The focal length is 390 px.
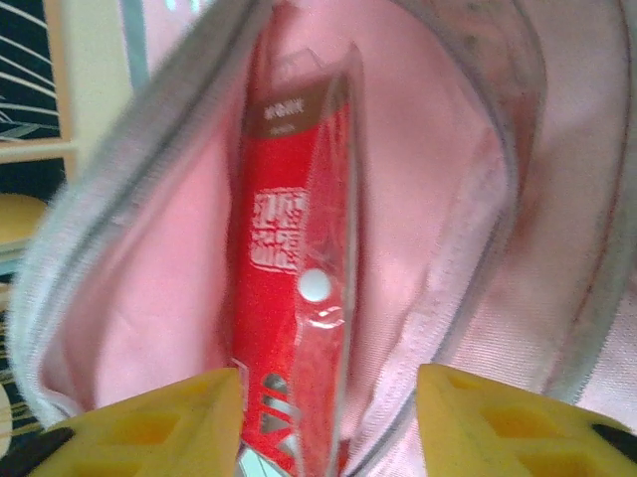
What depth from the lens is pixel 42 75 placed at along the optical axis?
1.490ft

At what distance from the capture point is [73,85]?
1.579 feet

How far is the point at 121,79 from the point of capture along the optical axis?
50.2 centimetres

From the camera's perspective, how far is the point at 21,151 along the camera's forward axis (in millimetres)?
536

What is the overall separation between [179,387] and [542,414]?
0.225 ft

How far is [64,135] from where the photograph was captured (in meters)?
0.543

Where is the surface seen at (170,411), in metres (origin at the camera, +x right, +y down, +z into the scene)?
(-0.027, 0.031, 0.071)

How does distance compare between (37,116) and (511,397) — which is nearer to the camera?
(511,397)

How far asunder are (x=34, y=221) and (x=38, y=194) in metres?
0.078

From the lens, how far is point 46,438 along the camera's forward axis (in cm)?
6.2

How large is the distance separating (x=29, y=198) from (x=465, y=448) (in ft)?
2.446

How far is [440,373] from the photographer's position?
83 mm

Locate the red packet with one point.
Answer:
(289, 248)

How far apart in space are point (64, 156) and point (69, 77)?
0.150 meters

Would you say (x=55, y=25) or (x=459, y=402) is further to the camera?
(x=55, y=25)

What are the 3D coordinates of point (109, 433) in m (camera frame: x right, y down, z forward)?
(-0.035, 0.032, 0.065)

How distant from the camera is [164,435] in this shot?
70 millimetres

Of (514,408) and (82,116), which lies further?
(82,116)
